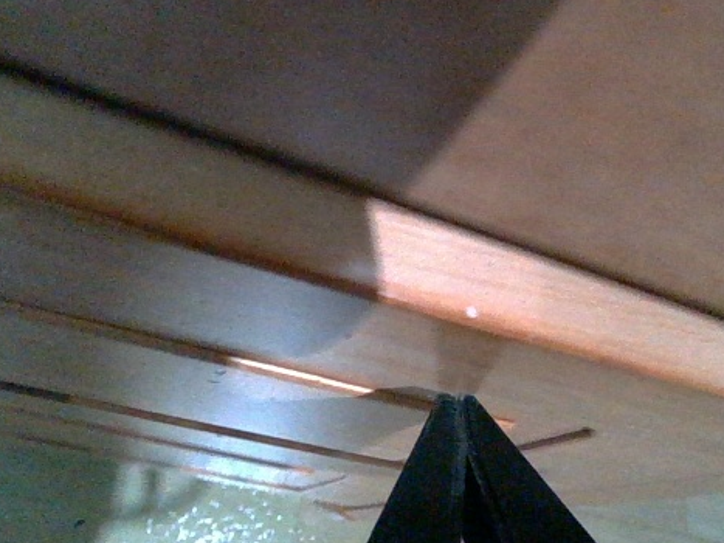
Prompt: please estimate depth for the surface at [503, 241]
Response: approx. 7.3cm

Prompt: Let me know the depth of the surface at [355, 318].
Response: approx. 7.7cm

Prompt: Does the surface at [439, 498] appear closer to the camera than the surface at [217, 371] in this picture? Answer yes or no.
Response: yes

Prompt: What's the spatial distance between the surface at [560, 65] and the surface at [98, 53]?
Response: approx. 3.9cm

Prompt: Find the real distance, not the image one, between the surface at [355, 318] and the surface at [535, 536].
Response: approx. 3.3cm

